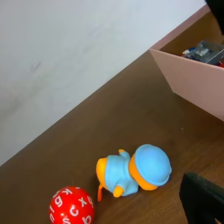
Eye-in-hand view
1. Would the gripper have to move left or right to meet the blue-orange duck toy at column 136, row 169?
right
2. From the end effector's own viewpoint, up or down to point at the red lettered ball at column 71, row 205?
down
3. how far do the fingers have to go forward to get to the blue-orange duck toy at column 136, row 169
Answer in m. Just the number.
0.131
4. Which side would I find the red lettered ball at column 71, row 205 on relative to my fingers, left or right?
left
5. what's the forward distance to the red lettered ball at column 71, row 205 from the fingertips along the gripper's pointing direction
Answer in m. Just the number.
0.113
